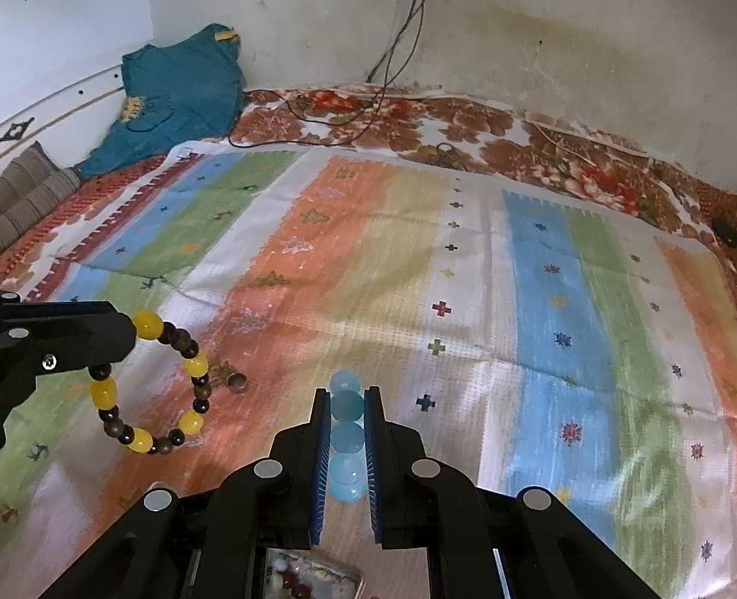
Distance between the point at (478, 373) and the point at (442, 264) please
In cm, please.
Estimated: 15.8 cm.
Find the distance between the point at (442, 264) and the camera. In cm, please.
I'd say 42.2 cm.
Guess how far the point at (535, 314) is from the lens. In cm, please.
That's 37.0 cm.
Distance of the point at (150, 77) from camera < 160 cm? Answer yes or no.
yes
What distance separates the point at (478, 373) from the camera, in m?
About 0.308 m from the camera.
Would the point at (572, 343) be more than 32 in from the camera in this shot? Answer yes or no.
no
